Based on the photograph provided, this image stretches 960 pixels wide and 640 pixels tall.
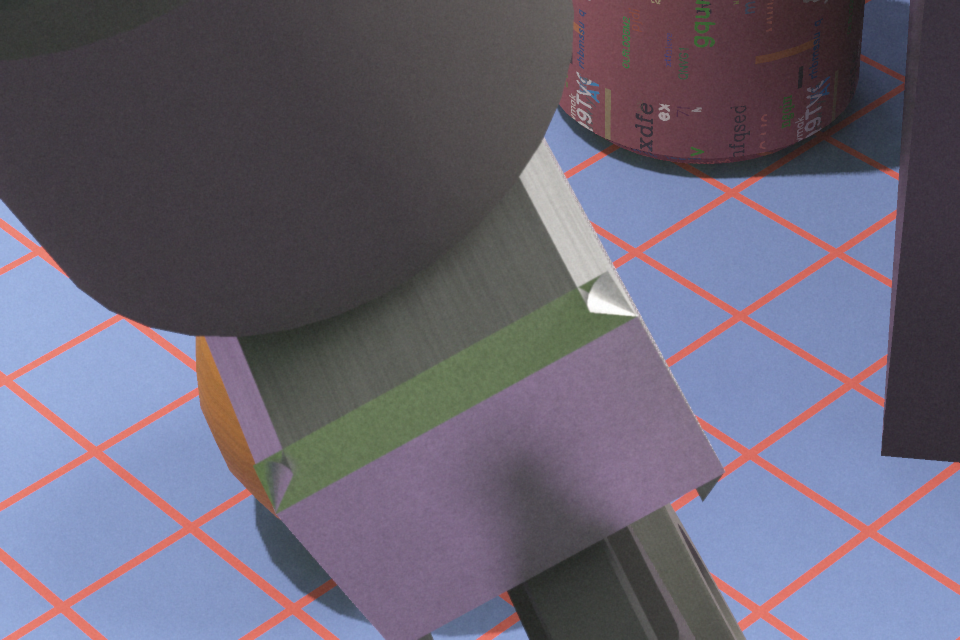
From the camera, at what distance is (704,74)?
622mm

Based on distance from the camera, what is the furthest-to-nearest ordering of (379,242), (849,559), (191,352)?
1. (191,352)
2. (849,559)
3. (379,242)

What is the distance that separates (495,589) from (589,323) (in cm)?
4.0

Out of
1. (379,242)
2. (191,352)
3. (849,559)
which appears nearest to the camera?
(379,242)

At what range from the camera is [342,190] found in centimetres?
25.3

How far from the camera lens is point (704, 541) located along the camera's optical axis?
545 mm

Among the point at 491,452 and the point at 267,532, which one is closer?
the point at 491,452

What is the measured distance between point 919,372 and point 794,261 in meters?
0.07

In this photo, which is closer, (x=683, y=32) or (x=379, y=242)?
(x=379, y=242)

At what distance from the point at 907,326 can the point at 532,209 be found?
0.28m

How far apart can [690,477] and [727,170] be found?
14.28 inches

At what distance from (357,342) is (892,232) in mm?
372

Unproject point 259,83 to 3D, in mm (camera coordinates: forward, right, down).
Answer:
(239, -20, -21)

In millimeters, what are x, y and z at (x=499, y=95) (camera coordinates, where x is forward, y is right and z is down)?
(260, 2, -22)

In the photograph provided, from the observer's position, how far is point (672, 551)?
14.96 inches

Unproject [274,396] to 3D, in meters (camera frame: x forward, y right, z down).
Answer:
(0.268, -0.020, 0.008)

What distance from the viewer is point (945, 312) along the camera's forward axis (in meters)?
0.54

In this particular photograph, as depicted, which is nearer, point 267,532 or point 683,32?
point 267,532

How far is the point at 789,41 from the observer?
2.038ft

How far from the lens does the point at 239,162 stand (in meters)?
0.25

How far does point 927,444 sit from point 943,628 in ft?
0.16

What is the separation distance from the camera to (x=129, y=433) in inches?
22.63

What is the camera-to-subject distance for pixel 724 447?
56.7 cm
